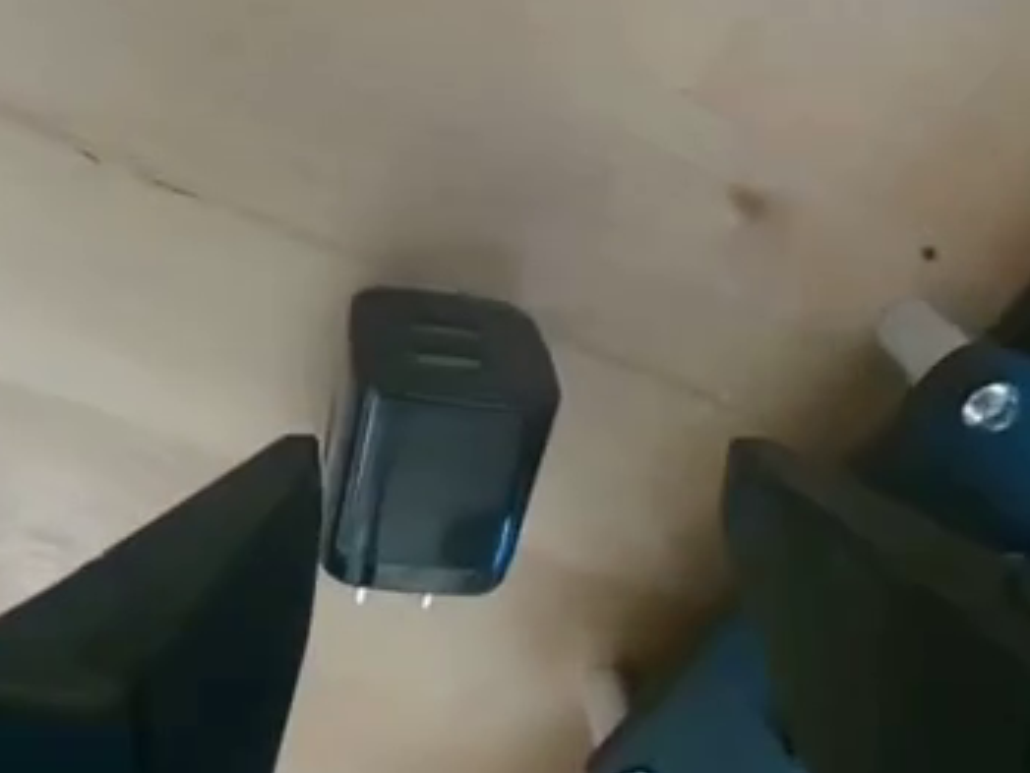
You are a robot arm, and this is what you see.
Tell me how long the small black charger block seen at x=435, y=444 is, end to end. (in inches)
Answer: 1.8 inches
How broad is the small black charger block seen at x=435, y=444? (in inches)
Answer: 1.1 inches
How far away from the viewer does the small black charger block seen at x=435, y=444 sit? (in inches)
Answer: 5.0 inches
